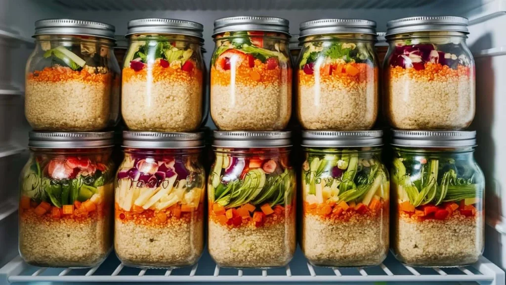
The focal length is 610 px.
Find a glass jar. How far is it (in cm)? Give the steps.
Location: (252, 200)
Edges: (252, 131), (252, 266)
Size in the image = 266 − 131 = 135 px
Real size ≈ 13.1 cm
Depth = focal length × real size ÷ size in the image = 610 × 13.1 ÷ 135 = 59.2 cm
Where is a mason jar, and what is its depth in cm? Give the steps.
Location: (437, 198)
Edges: (431, 131), (442, 266)
Size in the image = √((442 − 431)² + (266 − 131)²) = 135 px
Real size ≈ 13.2 cm
Depth = focal length × real size ÷ size in the image = 610 × 13.2 ÷ 135 = 59.6 cm
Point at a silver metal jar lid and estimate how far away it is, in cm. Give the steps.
Location: (434, 139)
Edges: (392, 138), (475, 139)
Size in the image = √((475 − 392)² + (139 − 138)²) = 83 px
Real size ≈ 8.1 cm
Depth = focal length × real size ÷ size in the image = 610 × 8.1 ÷ 83 = 59.5 cm
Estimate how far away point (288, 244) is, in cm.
60.1
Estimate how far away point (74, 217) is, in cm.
59.4
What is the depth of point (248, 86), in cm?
59.2
